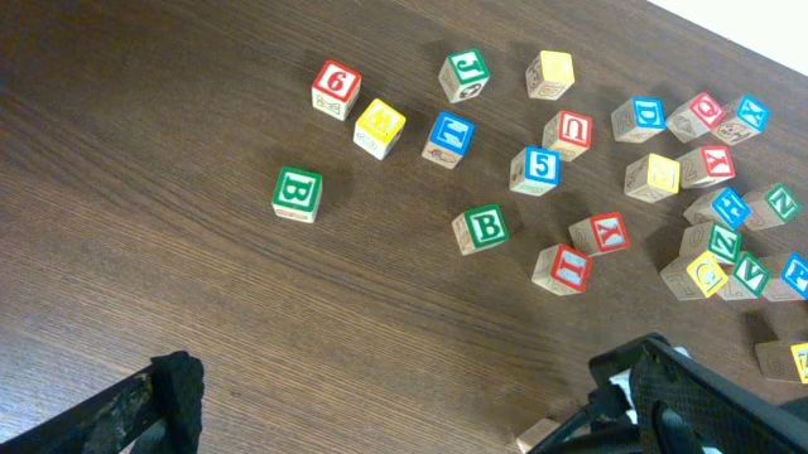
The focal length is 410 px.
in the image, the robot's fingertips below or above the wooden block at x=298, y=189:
Below
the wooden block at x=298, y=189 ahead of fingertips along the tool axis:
21 cm
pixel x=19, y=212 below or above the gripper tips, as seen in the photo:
Above
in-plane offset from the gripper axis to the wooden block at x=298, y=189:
Left 8 cm, down 3 cm
